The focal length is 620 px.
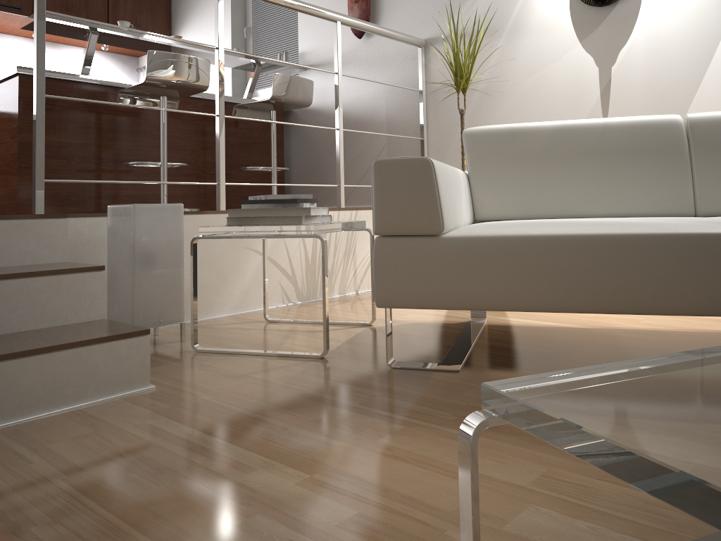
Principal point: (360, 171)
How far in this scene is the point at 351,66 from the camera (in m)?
4.29

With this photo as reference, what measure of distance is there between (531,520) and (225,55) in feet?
11.9

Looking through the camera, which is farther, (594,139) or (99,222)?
(99,222)

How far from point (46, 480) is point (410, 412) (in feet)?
2.33

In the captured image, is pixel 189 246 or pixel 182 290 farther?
pixel 189 246

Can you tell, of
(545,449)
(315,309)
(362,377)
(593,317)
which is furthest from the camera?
(315,309)

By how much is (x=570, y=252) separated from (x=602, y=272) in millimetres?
83

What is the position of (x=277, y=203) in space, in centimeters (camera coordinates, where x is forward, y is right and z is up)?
(203, -27, -11)

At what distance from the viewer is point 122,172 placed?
12.1 feet

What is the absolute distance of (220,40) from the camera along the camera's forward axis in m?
2.72

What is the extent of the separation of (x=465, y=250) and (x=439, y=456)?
0.54 metres

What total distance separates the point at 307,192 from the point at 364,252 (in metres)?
1.33

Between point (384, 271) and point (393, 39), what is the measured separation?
2320mm

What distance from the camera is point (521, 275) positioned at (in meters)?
1.49

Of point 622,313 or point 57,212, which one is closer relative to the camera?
point 622,313

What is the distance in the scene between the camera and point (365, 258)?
333 cm

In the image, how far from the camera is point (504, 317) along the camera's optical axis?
96.8 inches

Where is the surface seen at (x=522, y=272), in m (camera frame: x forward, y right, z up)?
(1.49, 0.39, -0.24)

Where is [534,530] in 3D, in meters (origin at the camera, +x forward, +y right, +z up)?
(0.85, 0.24, -0.49)

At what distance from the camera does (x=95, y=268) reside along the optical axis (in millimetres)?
1740

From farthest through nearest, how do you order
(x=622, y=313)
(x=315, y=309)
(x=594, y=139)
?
1. (x=315, y=309)
2. (x=594, y=139)
3. (x=622, y=313)

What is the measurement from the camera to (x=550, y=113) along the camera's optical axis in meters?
3.30

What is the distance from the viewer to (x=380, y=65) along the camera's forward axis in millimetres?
4118
